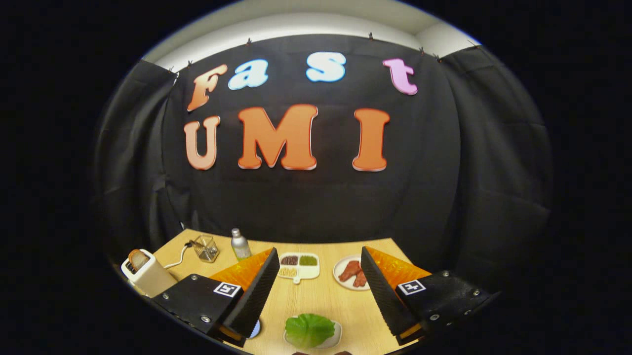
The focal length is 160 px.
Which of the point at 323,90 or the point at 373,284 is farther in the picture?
the point at 323,90

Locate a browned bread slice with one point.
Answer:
(138, 259)

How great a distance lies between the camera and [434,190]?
2.269ft

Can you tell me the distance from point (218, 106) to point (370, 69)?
0.805 m

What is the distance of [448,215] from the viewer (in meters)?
0.717

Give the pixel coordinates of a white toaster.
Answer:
[148,278]

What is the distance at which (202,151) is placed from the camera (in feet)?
2.332

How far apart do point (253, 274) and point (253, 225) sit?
789mm

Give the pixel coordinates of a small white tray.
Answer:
(336, 335)

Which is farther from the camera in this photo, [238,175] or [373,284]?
[238,175]

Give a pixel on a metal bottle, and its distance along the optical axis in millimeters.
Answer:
(240,244), 475 millimeters

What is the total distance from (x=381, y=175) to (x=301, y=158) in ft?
1.200

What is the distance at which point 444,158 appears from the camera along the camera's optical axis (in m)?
0.653

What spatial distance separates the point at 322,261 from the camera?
0.556 meters

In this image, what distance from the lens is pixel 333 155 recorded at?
0.673 metres

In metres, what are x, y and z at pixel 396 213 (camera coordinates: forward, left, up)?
(0.728, -0.378, -0.169)

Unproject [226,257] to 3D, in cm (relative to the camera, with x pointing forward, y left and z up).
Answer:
(52.3, 38.9, -35.0)

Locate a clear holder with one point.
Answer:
(206, 248)

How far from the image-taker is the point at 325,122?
0.641 metres

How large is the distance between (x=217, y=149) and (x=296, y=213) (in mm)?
562

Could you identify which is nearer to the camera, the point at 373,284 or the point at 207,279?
the point at 207,279

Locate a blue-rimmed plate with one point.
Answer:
[256,329]

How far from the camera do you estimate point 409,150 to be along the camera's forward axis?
2.156 feet
